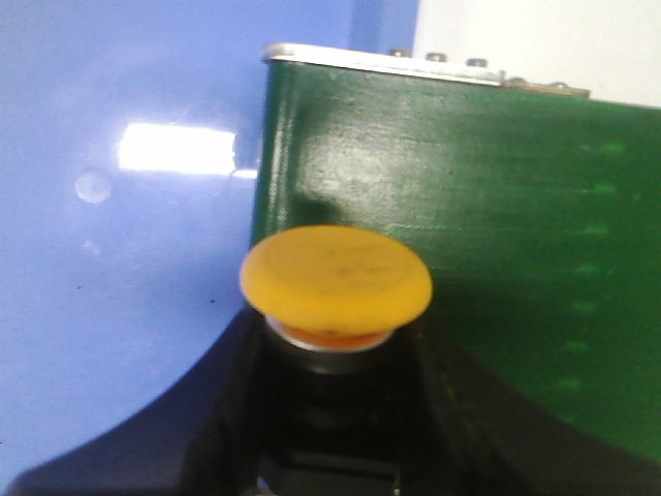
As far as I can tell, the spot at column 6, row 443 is 24.4 centimetres from the camera.
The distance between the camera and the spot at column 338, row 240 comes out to 11.8 centimetres.
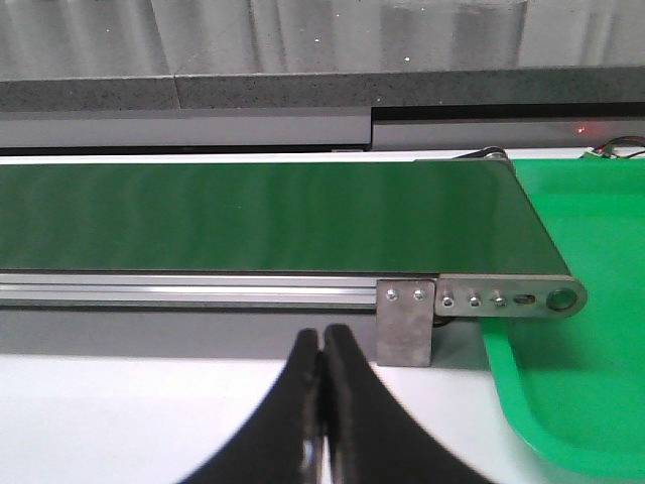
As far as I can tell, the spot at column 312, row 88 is 54.5 centimetres from the camera.
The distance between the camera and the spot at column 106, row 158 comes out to 59.4 centimetres.
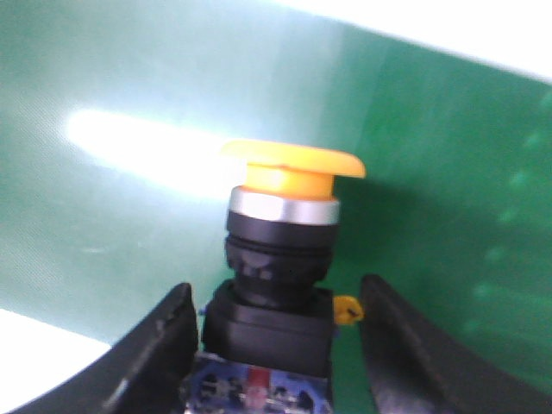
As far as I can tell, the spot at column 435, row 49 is 16.6 centimetres from the camera.
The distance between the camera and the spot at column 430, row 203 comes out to 16.8 centimetres.
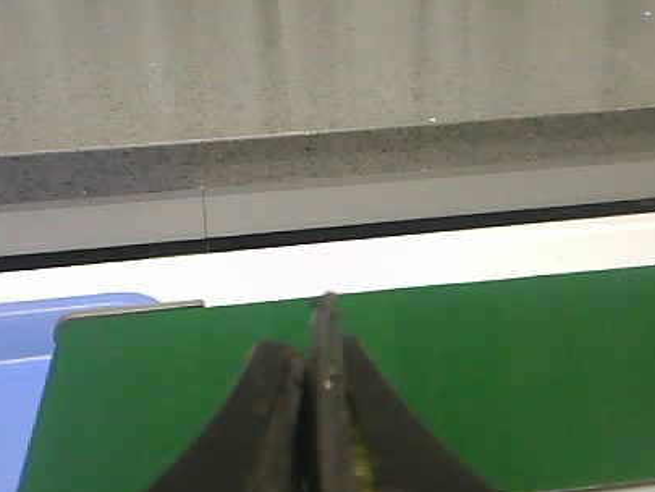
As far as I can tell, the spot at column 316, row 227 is 62.1 centimetres from the camera.
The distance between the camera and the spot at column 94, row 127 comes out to 59.3 centimetres.
